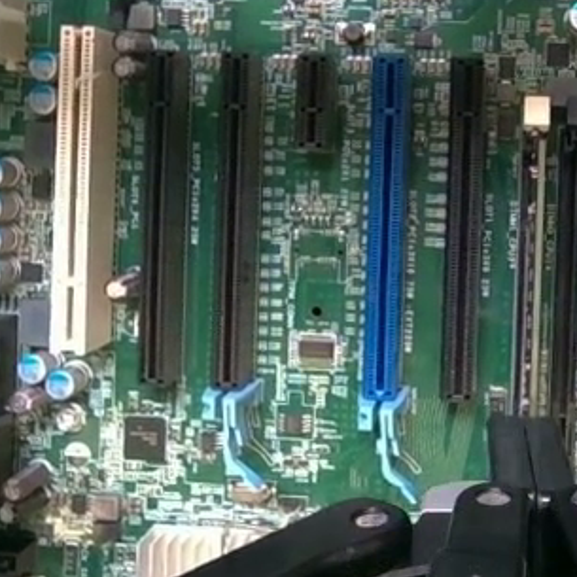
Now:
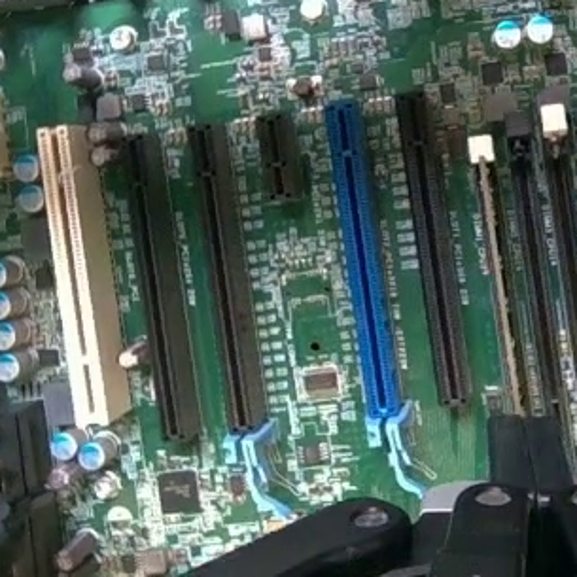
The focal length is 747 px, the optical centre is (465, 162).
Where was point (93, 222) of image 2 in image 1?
[104, 136]
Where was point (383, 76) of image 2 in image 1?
[440, 37]
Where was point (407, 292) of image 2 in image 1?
[426, 271]
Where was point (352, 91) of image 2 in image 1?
[406, 47]
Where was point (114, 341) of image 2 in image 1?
[104, 267]
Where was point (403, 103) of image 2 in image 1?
[460, 68]
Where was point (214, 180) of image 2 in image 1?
[242, 115]
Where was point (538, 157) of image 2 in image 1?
out of view
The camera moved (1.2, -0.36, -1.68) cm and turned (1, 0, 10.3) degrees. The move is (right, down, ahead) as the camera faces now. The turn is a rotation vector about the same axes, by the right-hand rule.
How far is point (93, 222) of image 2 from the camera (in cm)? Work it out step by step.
Same point in image 1: (104, 136)
Lens distortion: small
Without the rotation = (104, 136) rotated by (-1, 0, -10.3) degrees = (106, 214)
Shift in x = 106 - 93 = 13 px
Pixels from centre = 106 - 465 = -359 px
Depth = (focal length * move right - pixels from centre * move ahead) / shift = (747 * 1.2 - (-359) * (-1.68)) / 13 = (896.4 - 603.12) / 13 = 293.28 / 13 = 22.6 cm
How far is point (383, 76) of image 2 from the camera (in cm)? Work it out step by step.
Same point in image 1: (440, 37)
Lens distortion: small
Without the rotation = (440, 37) rotated by (-1, 0, -10.3) degrees = (419, 57)
Shift in x = 419 - 383 = 36 px
Pixels from centre = 419 - 465 = -46 px
Depth = (focal length * move right - pixels from centre * move ahead) / shift = (747 * 1.2 - (-46) * (-1.68)) / 36 = (896.4 - 77.28) / 36 = 819.12 / 36 = 22.8 cm
